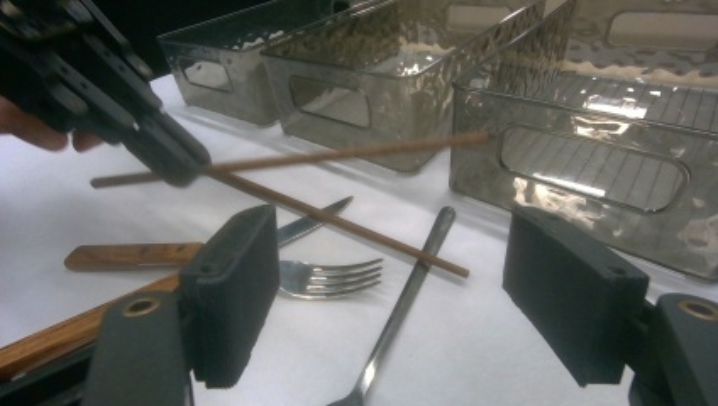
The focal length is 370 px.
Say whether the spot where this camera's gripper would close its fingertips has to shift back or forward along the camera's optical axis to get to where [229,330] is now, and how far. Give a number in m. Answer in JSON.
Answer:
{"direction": "back", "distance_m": 0.047}

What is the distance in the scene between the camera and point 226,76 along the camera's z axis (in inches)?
14.06

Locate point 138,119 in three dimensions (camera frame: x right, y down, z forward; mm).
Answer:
(-130, -50, 216)

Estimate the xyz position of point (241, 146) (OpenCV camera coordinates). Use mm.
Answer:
(-109, -55, 344)

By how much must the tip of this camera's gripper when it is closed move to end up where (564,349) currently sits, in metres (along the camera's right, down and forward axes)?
(0.035, 0.022, -0.035)

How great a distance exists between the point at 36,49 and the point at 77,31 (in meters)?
0.028

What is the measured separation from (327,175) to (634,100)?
11.52 inches

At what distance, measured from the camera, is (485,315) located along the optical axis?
0.182 metres

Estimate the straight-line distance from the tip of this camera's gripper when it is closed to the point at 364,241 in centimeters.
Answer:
11.9

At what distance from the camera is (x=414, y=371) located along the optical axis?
164 mm

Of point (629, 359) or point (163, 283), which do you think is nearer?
point (629, 359)

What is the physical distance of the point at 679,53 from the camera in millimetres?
333

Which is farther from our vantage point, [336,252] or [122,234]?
[122,234]

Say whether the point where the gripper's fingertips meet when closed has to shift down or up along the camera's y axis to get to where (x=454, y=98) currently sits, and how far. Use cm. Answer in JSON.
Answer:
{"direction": "up", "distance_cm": 7.0}

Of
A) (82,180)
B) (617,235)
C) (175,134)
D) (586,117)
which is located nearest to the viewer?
(586,117)

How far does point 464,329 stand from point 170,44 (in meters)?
0.399

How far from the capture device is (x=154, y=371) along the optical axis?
1.91 inches

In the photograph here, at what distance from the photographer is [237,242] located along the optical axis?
7.5cm

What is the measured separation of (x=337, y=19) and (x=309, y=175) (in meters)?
0.194

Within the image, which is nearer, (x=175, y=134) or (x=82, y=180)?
(x=175, y=134)

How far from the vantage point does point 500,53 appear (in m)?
0.253

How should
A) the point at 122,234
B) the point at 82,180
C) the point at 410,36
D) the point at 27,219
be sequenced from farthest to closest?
the point at 410,36
the point at 82,180
the point at 27,219
the point at 122,234

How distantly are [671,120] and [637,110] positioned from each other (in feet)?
0.088

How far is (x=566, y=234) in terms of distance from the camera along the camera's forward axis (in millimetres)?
81

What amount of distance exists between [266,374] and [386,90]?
18.1 centimetres

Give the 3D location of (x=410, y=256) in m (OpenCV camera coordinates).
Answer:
(0.031, 0.031, 0.217)

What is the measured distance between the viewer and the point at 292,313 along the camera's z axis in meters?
0.195
